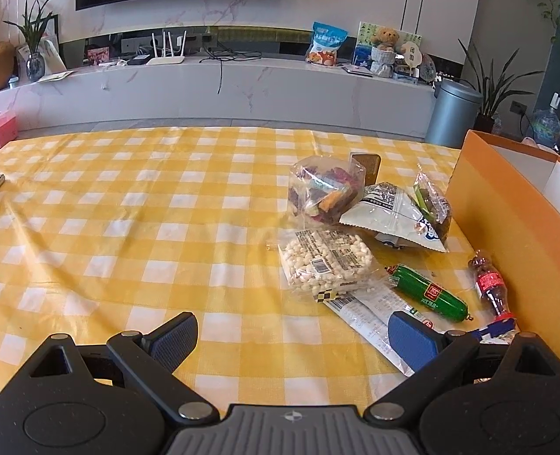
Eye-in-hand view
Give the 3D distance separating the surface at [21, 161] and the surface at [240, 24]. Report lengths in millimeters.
They're about 1489 mm apart.
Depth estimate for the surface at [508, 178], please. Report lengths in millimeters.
Looks like 277 mm.
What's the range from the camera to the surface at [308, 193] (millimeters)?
309 mm from the camera.
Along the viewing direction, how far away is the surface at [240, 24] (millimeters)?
Roughly 1516 mm.
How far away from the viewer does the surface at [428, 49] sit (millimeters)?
The depth is 1582 mm.
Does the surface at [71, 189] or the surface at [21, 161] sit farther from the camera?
The surface at [21, 161] is deeper.
